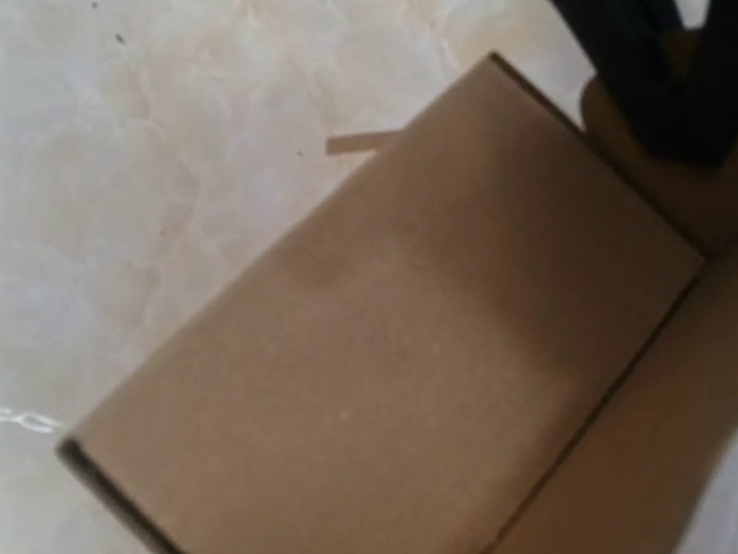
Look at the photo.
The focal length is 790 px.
Estimate depth: point <336, 223>. Report lengths in centimeters. Round it. Answer in JSON.
Answer:
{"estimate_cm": 13}
Judging from the image, how far is point <336, 223> from point <678, 56>? Report lengths in centimeters. Round it. Answer in JSON.
Answer:
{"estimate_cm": 6}
Where along the depth axis is point <379, 379>, counting from the camera? Report lengths in centimeters. Round it. Answer in JSON.
Answer:
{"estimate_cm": 12}
distance from camera to point <678, 56>? Report lengths in centimeters. Round it. Answer in JSON.
Answer:
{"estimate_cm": 12}
Depth reading at point <735, 44>? Report lengths in centimeters. Round it. Answer in JSON.
Answer:
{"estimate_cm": 11}
From where the camera sits, does point <341, 375> lie nearer than point <543, 28>? Answer in JSON.
Answer:
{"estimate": true}
What's the distance to point <130, 110> from the camera position? Report lengths in centimeters. Round it. Answer in JSON.
Answer:
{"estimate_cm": 24}
If you stretched a string from point <543, 28> straight to point <130, 110>, how long would it be? Report lengths in centimeters. Round it. Answer in JSON.
Answer:
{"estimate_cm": 15}
